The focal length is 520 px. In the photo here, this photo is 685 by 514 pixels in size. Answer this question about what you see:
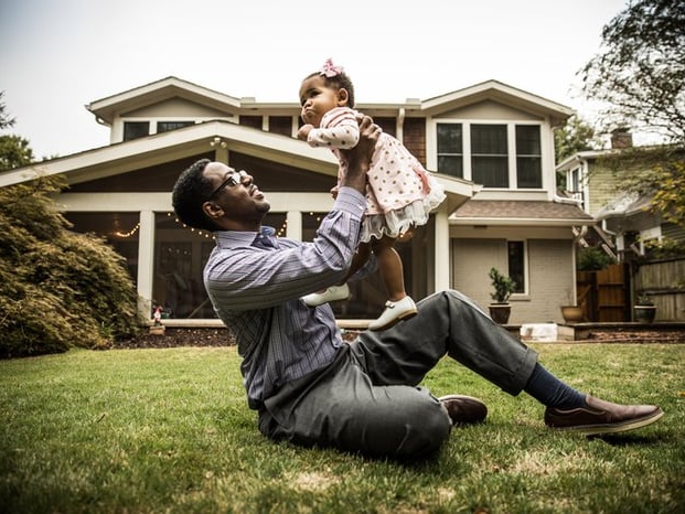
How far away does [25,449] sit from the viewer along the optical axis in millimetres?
2105

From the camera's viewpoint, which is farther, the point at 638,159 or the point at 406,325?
the point at 638,159

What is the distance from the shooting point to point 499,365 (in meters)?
2.23

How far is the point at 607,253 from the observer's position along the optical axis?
65.2ft

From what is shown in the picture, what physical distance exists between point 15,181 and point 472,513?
10.2 meters

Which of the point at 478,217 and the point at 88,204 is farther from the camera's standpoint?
the point at 478,217

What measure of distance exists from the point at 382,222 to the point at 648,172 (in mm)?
12446

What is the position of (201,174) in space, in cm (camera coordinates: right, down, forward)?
(-60, -35, 224)

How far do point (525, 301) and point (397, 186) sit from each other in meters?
11.1

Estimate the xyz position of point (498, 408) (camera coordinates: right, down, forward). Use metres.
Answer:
(0.94, 0.92, 3.13)

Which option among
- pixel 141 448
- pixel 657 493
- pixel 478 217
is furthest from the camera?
pixel 478 217

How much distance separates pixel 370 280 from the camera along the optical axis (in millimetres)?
12275

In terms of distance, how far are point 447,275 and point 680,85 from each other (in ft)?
21.9

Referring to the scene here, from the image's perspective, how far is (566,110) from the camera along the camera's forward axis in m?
13.0

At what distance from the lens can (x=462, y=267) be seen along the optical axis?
1282 cm

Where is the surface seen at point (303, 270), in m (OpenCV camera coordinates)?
(-0.14, 0.05, 1.92)

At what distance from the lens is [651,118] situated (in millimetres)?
11839

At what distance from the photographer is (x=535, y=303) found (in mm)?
12898

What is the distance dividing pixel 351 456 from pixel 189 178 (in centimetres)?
132

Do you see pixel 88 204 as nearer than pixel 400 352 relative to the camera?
No

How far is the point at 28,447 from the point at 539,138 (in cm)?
1344

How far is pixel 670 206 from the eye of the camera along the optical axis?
10.8 meters

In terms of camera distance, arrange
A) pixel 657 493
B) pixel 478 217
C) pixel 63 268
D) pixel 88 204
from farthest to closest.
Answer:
1. pixel 478 217
2. pixel 88 204
3. pixel 63 268
4. pixel 657 493
